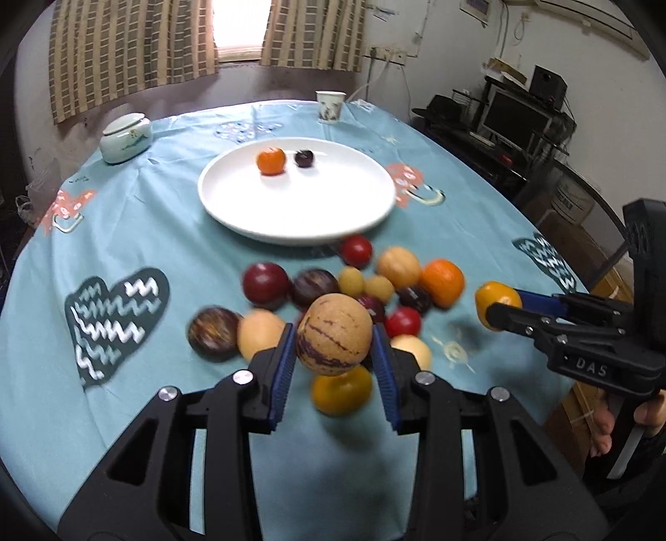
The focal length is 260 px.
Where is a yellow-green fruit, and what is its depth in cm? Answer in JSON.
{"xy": [350, 279], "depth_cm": 22.8}
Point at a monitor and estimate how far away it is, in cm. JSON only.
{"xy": [512, 119], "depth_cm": 104.7}
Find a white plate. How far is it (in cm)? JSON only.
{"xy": [322, 203], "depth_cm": 32.3}
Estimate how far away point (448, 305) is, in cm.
22.1
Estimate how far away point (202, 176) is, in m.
0.288
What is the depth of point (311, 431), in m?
0.149
